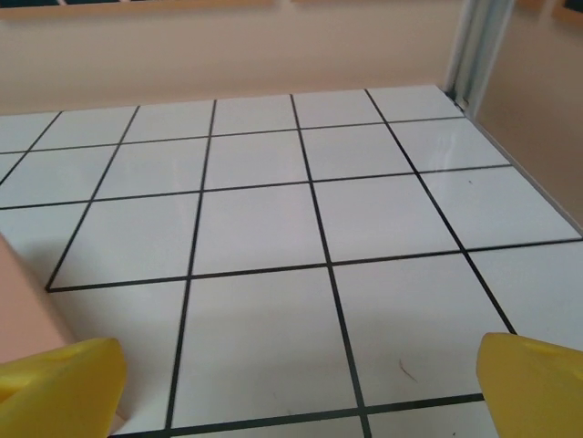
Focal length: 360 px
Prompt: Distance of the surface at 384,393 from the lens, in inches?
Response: 7.5 inches

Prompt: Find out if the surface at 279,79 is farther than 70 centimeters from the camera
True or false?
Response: false

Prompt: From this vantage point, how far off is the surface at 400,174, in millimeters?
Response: 336 millimeters

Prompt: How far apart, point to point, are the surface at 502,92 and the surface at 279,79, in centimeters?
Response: 28.2 centimeters

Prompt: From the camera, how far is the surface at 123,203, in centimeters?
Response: 31.9 centimeters

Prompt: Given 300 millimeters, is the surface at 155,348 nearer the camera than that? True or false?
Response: true

